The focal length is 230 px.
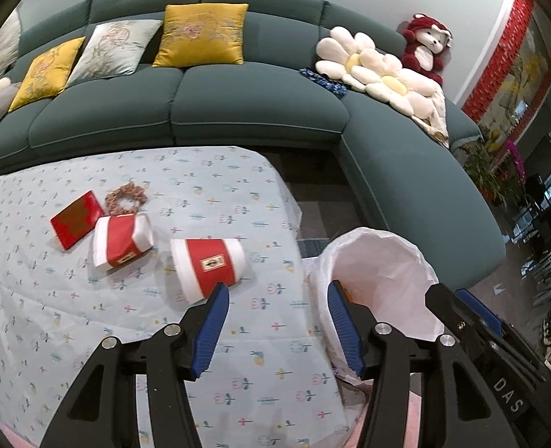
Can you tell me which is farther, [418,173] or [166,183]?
[418,173]

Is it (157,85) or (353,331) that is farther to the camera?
(157,85)

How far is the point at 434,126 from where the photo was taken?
37.44 inches

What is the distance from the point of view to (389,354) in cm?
6.2

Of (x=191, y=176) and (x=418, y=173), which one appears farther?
(x=418, y=173)

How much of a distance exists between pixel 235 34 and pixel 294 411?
1.29 meters

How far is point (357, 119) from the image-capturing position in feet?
2.73

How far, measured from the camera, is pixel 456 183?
71.9cm

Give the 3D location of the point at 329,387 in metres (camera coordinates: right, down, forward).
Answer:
(0.068, 0.206, 0.229)

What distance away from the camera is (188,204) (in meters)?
0.35

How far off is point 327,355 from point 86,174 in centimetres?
52.7

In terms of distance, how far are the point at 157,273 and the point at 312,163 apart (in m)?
1.06

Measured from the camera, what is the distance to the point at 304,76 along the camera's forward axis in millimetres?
928

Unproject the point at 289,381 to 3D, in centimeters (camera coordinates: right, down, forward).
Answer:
(1.7, 19.2, 23.0)

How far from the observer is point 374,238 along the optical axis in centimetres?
37.0

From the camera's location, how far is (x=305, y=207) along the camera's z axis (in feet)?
3.32

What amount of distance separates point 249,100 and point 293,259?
64.8 cm
